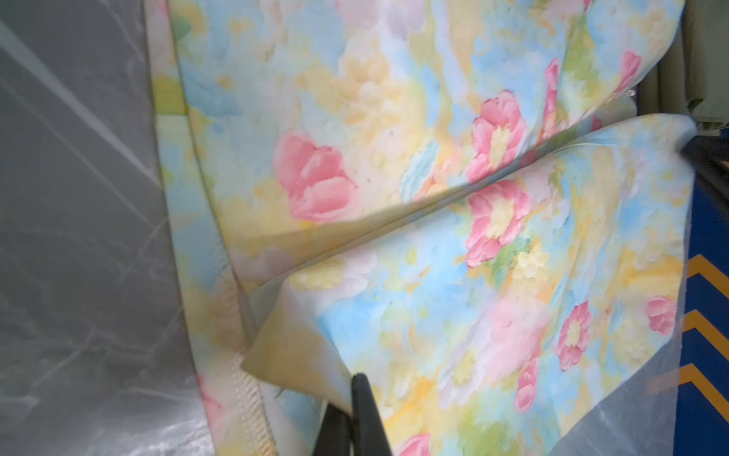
- Would you say the surface at (635, 136) or the surface at (329, 35) is farther from the camera?
- It's the surface at (635, 136).
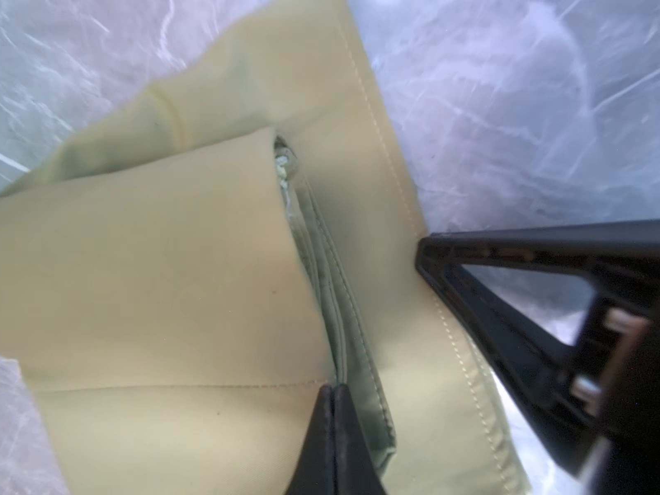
- Would you say the surface at (359, 465) or the surface at (115, 28) is farther from the camera?
- It's the surface at (115, 28).
